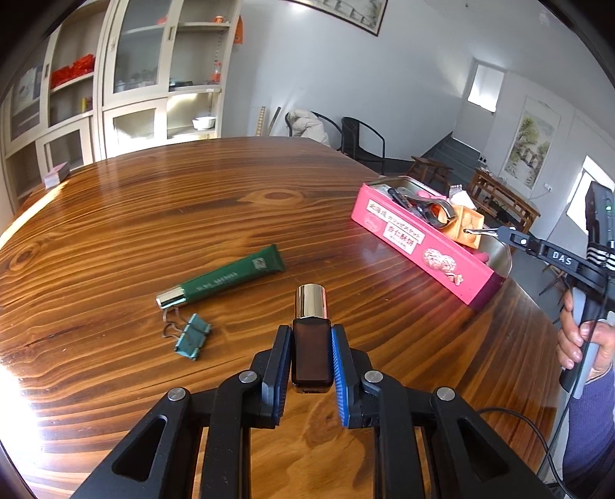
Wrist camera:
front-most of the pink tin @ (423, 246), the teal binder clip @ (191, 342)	The teal binder clip
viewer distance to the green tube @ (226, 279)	20 centimeters
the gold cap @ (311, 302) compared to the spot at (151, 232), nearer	The gold cap @ (311, 302)
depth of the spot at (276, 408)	7 centimeters
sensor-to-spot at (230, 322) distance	18 centimeters
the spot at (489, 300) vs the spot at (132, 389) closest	The spot at (132, 389)
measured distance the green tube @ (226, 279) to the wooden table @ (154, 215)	18 centimeters
